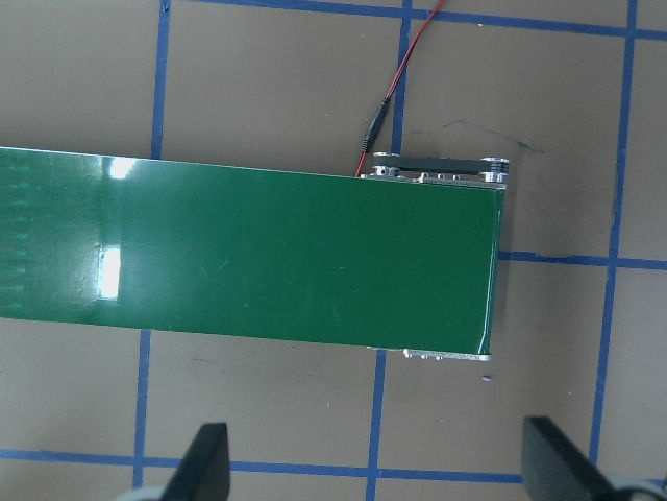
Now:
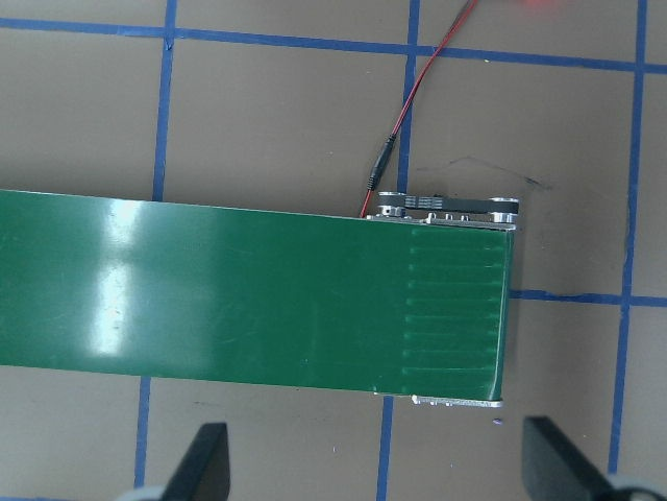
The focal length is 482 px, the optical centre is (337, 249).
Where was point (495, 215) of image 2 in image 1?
[486, 175]
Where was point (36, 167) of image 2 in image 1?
[36, 128]
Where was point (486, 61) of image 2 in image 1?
[479, 25]
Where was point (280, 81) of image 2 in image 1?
[276, 44]
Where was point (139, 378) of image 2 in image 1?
[139, 334]
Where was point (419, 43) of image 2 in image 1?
[414, 6]
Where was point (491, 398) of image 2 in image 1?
[480, 351]
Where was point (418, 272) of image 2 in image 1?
[410, 231]
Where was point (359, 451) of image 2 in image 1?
[352, 406]
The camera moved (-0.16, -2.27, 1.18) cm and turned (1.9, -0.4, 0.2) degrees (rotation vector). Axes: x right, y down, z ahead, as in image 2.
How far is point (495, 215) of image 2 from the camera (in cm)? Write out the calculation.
In image 1: (486, 175)
Lens distortion: small
With the camera's turn undone = (486, 175) rotated by (-1.9, 0.4, -0.2) degrees = (489, 191)
Parallax in y = 191 - 215 = -24 px
Pixels from centre = 191 - 249 = -58 px
Depth = (focal length * move down - pixels from centre * move ahead) / parallax = (482 * (-2.27) - (-58) * 1.18) / (-24) = (-1094.14 - (-68.44)) / (-24) = -1025.7 / (-24) = 42.7 cm
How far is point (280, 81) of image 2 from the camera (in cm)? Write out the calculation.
In image 1: (276, 44)
Lens distortion: small
With the camera's turn undone = (276, 44) rotated by (-1.9, 0.4, -0.2) degrees = (280, 63)
Parallax in y = 63 - 81 = -18 px
Pixels from centre = 63 - 249 = -186 px
Depth = (focal length * move down - pixels from centre * move ahead) / parallax = (482 * (-2.27) - (-186) * 1.18) / (-18) = (-1094.14 - (-219.48)) / (-18) = -874.66 / (-18) = 48.6 cm
